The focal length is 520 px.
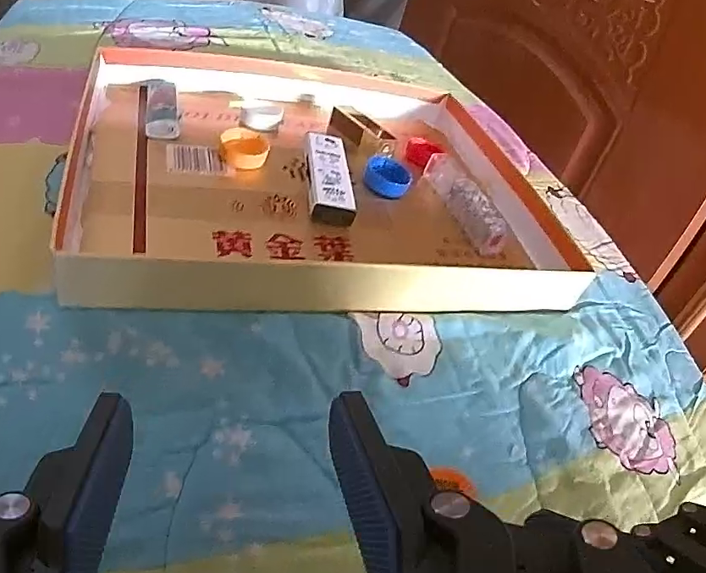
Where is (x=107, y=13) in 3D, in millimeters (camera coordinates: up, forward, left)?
(307, 473, 258)

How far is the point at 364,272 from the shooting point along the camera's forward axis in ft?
0.77

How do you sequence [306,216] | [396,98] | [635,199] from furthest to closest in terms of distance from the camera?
1. [635,199]
2. [396,98]
3. [306,216]

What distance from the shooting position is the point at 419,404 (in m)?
0.23

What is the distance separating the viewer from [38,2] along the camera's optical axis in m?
0.46

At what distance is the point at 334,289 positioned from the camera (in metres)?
0.24

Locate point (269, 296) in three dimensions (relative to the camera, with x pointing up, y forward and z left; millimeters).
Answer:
(-5, 228, 37)

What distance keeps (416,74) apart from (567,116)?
0.32 m

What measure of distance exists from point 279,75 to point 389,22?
4.384ft

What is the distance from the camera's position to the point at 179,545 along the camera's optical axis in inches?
5.95

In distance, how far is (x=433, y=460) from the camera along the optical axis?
211 millimetres

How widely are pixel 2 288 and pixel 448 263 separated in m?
0.24

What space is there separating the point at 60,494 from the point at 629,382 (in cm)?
31.7

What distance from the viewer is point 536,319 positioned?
0.30 m

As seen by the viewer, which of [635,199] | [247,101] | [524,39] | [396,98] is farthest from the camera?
[524,39]

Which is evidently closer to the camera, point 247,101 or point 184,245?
point 184,245

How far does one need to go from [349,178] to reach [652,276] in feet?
1.76

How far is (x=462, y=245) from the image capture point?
1.074 ft

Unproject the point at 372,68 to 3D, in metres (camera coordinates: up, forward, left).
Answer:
(0.237, 0.537, -0.029)

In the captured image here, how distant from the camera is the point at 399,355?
246 millimetres

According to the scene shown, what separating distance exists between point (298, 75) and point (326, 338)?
0.24 m

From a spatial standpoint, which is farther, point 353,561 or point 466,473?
point 466,473
